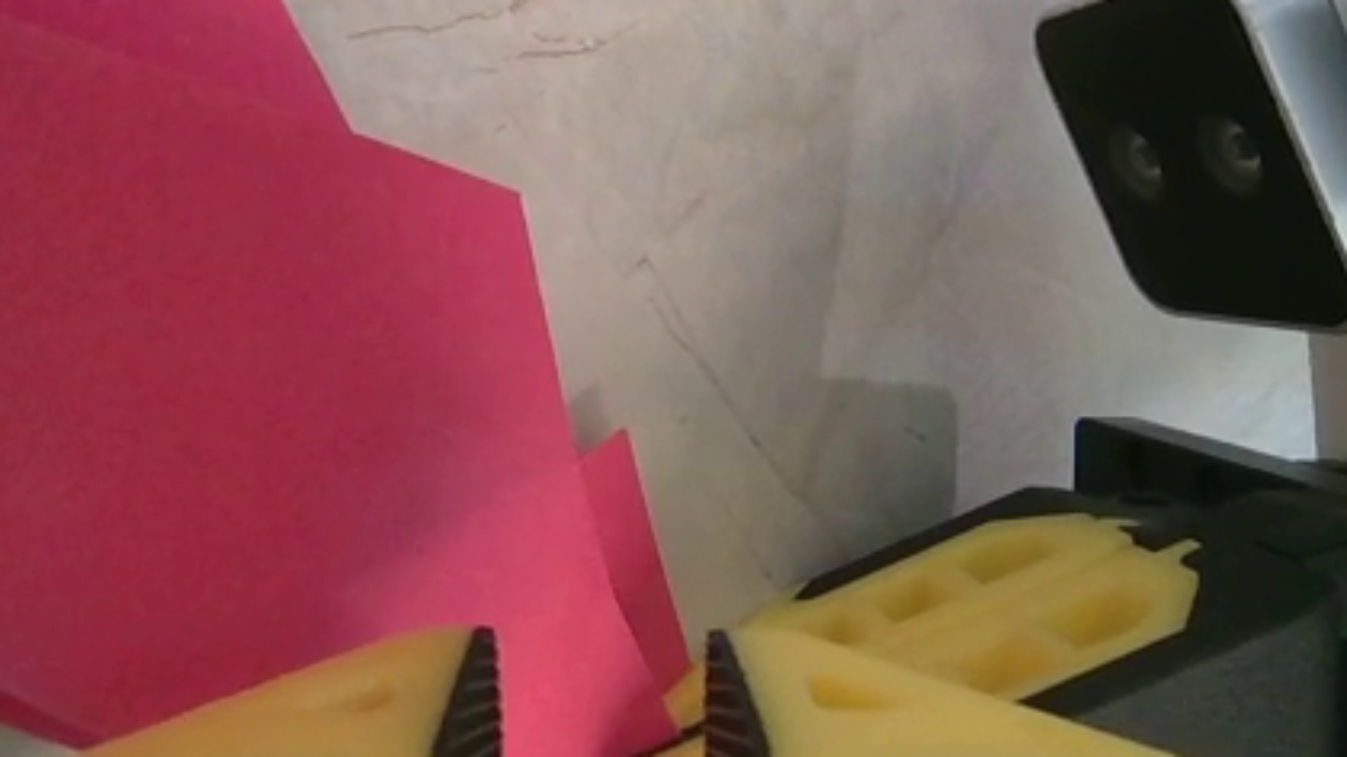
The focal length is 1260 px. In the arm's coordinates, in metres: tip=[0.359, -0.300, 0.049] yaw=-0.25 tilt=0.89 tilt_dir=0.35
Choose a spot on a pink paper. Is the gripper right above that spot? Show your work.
Pink paper: pixel (129, 389)
Where the gripper would land: (388, 615)
Offset right in the picture ≈ -0.023 m
Offset up in the picture ≈ 0.022 m
Picture right, in the arm's axes = (cos(yaw), sin(yaw)) = (cos(-0.25), sin(-0.25)) = (0.969, -0.247)
Picture up, in the arm's axes = (-sin(yaw), cos(yaw)) = (0.247, 0.969)
Move = offset right * picture right + offset up * picture up = -0.023 * (0.969, -0.247) + 0.022 * (0.247, 0.969) = (-0.017, 0.027) m
Target = tip + move = (0.359, -0.300) + (-0.017, 0.027) = (0.342, -0.273) m
Length of the move = sqrt((-0.017)^2 + 0.027^2) = 0.032 m
Lined up (within 0.02 m)? 0.032 >= 0.02, so no
